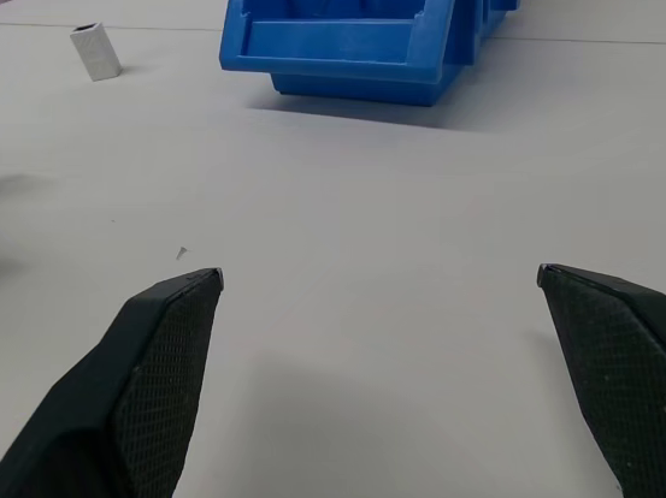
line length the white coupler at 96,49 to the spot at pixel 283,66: 0.17m.
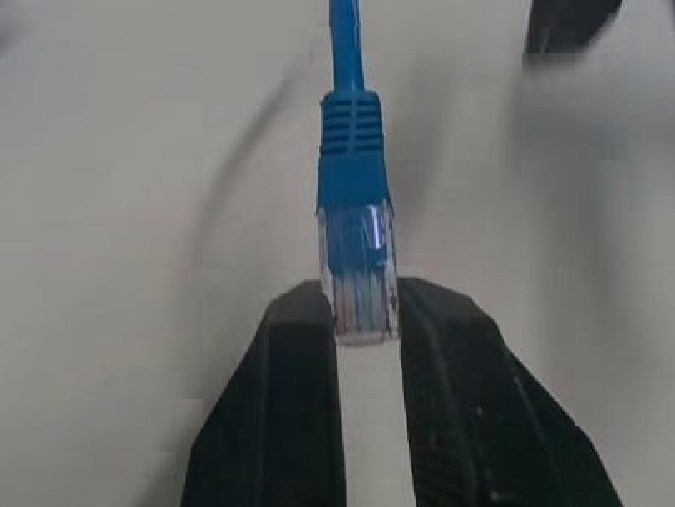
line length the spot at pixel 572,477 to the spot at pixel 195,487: 0.04m.
